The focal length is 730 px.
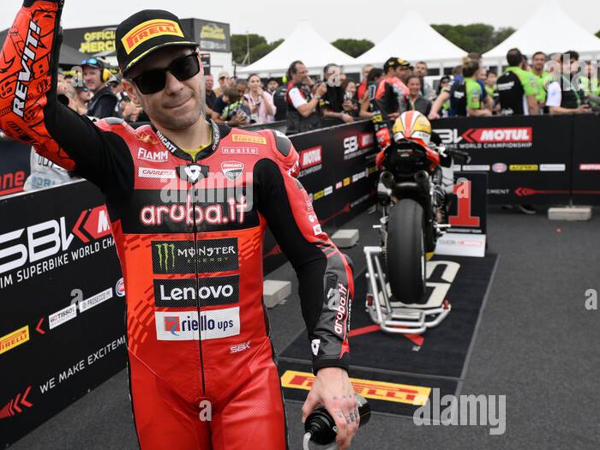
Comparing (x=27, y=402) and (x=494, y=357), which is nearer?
(x=27, y=402)

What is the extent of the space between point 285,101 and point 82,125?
11.0m

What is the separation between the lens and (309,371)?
5.04 meters

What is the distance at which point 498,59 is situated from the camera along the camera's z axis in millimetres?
26789

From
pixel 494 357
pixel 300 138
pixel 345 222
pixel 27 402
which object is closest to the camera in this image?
pixel 27 402

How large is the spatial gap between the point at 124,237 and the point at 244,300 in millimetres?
408

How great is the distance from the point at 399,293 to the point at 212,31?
32.0m

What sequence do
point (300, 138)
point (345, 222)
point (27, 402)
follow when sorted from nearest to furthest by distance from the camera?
point (27, 402) < point (300, 138) < point (345, 222)

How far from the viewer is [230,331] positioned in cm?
215

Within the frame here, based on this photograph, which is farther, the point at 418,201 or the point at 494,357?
the point at 418,201

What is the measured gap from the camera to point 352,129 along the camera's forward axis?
411 inches

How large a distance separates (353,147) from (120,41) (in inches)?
338

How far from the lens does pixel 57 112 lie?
6.18ft

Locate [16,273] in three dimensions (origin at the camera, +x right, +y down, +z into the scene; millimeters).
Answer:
(-1600, 272, 3942)

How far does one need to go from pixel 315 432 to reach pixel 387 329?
3973mm

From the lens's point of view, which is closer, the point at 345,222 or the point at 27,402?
the point at 27,402

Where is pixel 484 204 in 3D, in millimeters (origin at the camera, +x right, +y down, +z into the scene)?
(2076, -233, 8599)

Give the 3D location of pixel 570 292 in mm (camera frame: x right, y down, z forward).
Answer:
(2448, 621, 7012)

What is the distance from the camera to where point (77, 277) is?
4.51 m

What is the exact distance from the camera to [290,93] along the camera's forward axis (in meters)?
10.7

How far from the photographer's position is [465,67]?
11.5 m

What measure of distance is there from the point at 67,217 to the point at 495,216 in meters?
7.76

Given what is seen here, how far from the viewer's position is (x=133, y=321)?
7.06 feet
